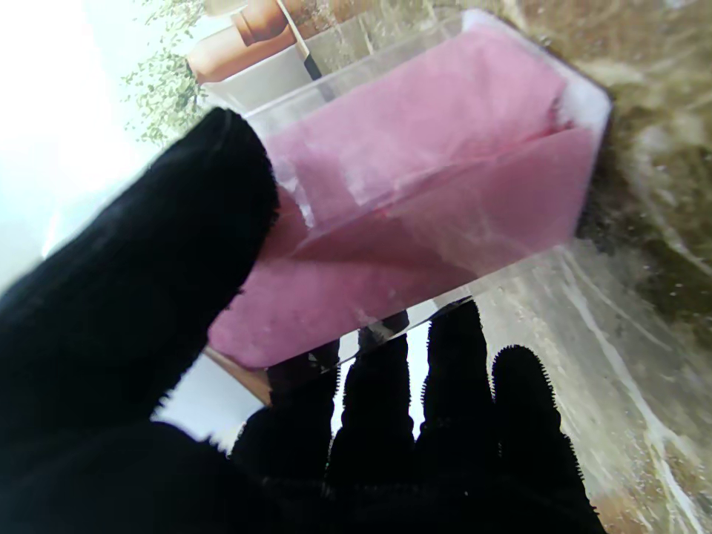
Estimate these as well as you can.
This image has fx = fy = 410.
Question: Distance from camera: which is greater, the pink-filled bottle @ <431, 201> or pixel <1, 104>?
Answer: Pixel <1, 104> is further away.

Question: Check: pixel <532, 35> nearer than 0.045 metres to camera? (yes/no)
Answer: No.

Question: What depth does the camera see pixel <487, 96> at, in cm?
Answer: Somewhere near 10.2 centimetres.

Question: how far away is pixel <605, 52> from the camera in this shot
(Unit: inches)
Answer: It's about 3.4 inches away.

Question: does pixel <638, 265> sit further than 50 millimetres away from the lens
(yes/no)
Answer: Yes.

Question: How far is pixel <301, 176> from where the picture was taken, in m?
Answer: Roughly 0.100 metres.

